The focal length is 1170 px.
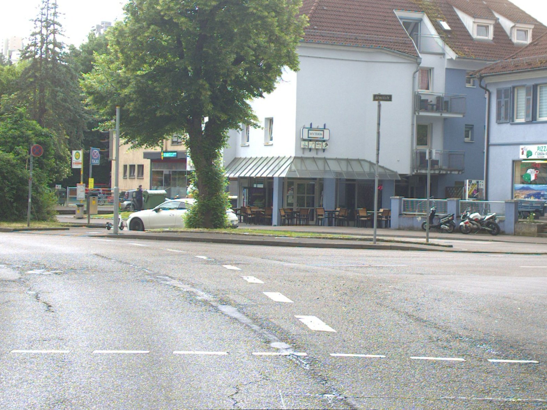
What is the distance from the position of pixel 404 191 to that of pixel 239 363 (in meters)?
49.5

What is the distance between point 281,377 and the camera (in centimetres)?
937

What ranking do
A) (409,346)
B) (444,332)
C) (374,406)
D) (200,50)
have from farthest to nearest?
(200,50)
(444,332)
(409,346)
(374,406)

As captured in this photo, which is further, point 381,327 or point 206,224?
point 206,224

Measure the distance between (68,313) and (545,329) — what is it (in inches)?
217

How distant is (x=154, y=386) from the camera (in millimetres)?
8725

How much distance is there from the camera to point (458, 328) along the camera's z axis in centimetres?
1329

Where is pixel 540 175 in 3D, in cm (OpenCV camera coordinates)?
(1191, -130, 5220)

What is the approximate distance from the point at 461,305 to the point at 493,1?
51588 mm

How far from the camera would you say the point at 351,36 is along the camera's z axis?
57.4 metres

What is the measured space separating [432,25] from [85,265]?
1725 inches

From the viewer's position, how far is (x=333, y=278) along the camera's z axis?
20281 mm

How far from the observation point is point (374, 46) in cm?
5718

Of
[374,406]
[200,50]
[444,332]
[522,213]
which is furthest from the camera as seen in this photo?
[522,213]

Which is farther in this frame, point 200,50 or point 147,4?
point 200,50

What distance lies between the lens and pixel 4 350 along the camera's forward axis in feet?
34.4

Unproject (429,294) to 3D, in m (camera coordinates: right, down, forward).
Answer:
(2.36, 1.34, 17.70)

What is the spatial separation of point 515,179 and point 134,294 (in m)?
39.7

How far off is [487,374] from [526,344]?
231cm

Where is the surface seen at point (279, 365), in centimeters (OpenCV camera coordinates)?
(5, 135, 993)

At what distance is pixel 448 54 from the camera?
60.2m

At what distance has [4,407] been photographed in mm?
7816

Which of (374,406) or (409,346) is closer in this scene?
(374,406)
